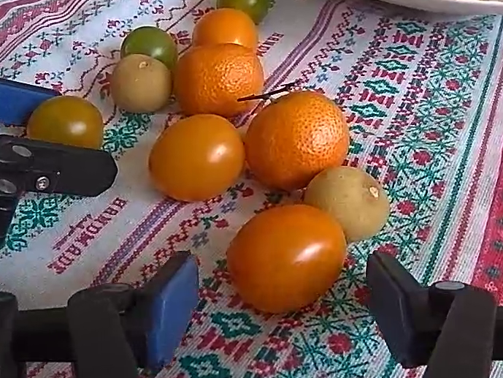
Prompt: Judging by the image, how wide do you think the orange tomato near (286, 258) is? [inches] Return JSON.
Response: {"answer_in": 1.4}

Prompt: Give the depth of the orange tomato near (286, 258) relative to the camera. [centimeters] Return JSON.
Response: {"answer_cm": 15.0}

